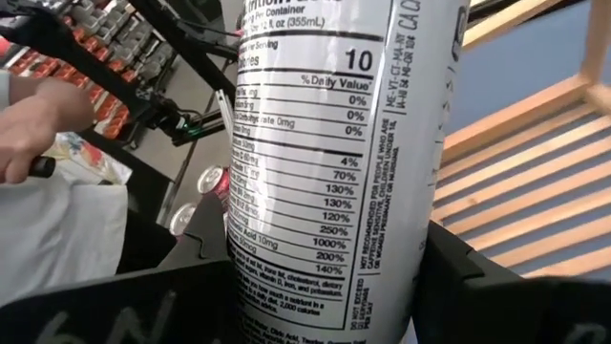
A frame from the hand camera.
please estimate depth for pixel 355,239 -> 6.8 cm
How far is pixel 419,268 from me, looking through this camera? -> 8.2 cm
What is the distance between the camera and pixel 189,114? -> 86.9 cm
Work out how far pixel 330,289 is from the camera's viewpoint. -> 7.0 cm
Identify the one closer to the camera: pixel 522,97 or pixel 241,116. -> pixel 241,116
